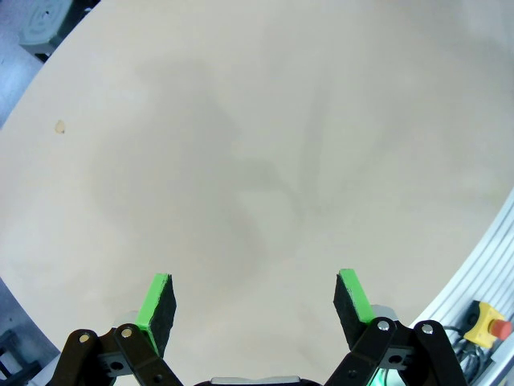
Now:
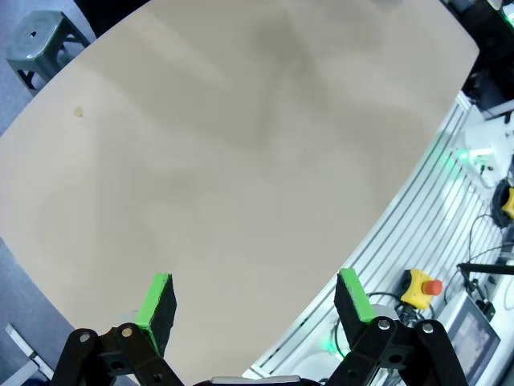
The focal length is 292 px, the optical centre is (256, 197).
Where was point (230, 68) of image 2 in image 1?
[263, 48]
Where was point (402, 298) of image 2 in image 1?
[466, 336]
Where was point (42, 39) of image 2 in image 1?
[55, 19]
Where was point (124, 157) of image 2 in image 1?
[118, 189]
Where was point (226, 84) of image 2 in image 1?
[258, 74]
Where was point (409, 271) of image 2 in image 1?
[477, 303]
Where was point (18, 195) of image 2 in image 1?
[8, 231]
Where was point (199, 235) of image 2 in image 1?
[223, 295]
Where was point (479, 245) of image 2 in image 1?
out of view
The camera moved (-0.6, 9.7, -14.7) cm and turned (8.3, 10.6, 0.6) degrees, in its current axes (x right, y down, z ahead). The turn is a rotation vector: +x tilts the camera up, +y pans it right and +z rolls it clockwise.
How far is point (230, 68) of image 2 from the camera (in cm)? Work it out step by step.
In image 1: (263, 48)
Lens distortion: too large to triangulate
Estimated depth ≈ 46.0 cm
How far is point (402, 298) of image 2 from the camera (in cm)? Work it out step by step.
In image 1: (466, 336)
Lens distortion: too large to triangulate
Estimated depth ≈ 58.7 cm
